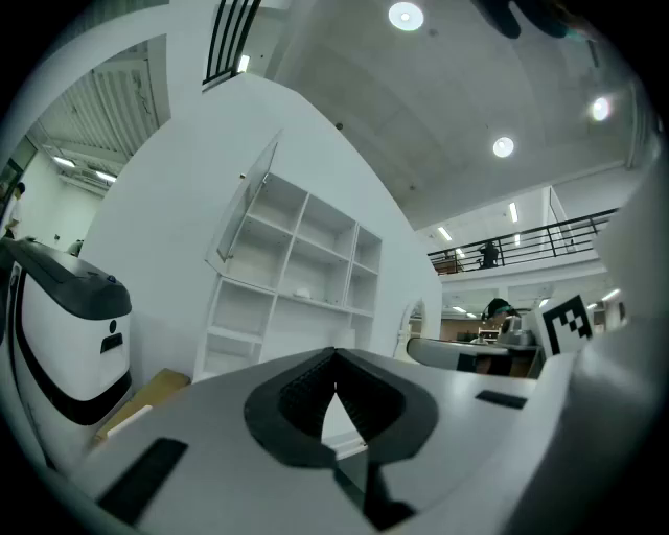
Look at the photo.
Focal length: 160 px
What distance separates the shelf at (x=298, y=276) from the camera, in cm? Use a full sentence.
From where the picture was taken, the shelf at (x=298, y=276) is about 109.6 cm away.
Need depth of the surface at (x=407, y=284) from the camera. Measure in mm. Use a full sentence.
In camera coordinates, the surface at (x=407, y=284) has a depth of 1834 mm.
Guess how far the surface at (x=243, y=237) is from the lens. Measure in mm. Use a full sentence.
Relative to the camera, the surface at (x=243, y=237) sits at a depth of 913 mm.
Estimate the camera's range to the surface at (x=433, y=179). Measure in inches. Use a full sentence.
The estimated depth of the surface at (x=433, y=179) from the camera is 162.7 in.
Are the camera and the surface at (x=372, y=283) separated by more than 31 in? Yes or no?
yes
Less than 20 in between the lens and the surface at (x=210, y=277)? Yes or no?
no
